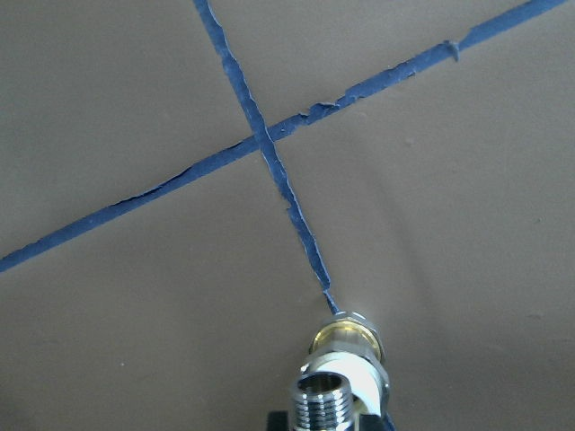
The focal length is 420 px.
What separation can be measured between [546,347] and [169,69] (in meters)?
0.29

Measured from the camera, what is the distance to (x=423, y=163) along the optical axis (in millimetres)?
253

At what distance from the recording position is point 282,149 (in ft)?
0.88

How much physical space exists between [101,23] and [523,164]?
0.29 meters

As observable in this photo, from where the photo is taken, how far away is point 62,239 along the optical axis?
296mm

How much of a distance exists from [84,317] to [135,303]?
0.133 ft

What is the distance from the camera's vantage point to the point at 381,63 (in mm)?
255

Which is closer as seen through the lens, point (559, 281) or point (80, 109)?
point (559, 281)

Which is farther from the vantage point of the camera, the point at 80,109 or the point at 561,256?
the point at 80,109

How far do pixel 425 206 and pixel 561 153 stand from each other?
82 mm

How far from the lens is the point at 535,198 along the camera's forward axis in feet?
0.80

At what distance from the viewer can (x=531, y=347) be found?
247mm

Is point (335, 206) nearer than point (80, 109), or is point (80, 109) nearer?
point (335, 206)

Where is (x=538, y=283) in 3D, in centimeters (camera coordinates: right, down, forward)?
(14.8, 4.1, 24.5)

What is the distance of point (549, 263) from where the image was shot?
244mm

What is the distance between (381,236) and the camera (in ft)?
0.85

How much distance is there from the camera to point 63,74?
290 mm

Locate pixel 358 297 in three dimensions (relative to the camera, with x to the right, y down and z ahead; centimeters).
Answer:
(4.4, 5.3, 26.3)

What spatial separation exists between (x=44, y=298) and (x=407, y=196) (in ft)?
0.86

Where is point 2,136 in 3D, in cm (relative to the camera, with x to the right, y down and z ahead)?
(-20.8, -5.6, 30.0)

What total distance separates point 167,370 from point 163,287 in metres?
0.06
